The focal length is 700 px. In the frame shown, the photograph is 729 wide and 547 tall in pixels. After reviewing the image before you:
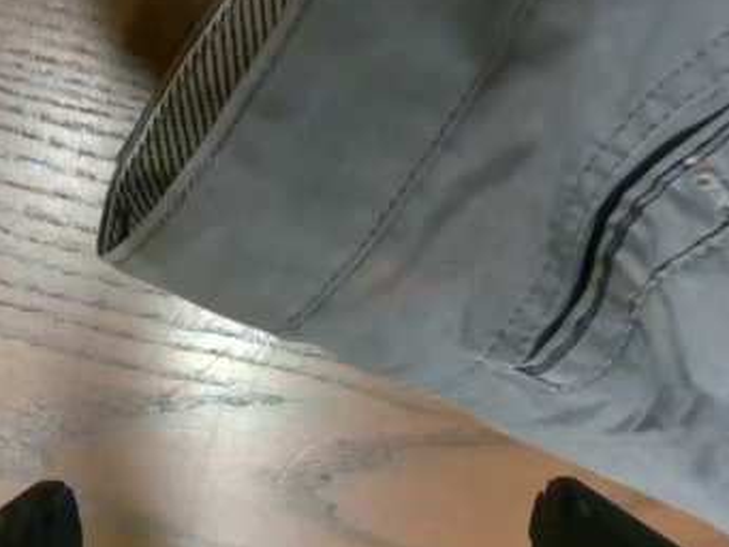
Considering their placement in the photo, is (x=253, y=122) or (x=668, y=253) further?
(x=668, y=253)

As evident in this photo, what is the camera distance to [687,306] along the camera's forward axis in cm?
19.7

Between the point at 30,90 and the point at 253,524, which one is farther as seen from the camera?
the point at 253,524

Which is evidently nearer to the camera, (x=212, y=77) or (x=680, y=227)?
(x=212, y=77)

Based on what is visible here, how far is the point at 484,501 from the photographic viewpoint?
9.40 inches

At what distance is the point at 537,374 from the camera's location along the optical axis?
19.3 cm

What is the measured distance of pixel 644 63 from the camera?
16.1 cm

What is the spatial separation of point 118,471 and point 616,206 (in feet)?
0.507

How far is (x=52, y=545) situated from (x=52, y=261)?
0.295 feet

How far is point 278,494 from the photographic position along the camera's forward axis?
0.217 m

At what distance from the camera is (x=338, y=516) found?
22.8 cm

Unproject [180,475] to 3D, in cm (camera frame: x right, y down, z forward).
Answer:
(-5.5, 6.0, 20.4)

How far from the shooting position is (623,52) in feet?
0.519

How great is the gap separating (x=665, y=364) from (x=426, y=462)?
76 millimetres

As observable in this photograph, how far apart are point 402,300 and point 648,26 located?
0.081 meters

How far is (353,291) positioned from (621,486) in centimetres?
14.5

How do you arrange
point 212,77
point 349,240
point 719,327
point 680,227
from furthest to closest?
point 719,327 → point 680,227 → point 349,240 → point 212,77

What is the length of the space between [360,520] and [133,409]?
0.088m

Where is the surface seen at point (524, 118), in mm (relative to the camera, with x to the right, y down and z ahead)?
(35, -34, 157)

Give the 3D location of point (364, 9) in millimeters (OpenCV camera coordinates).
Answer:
(0, -51, 134)

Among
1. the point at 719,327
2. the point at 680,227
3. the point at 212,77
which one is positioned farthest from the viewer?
the point at 719,327

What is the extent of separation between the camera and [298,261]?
0.152 metres

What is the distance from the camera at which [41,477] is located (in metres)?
0.193
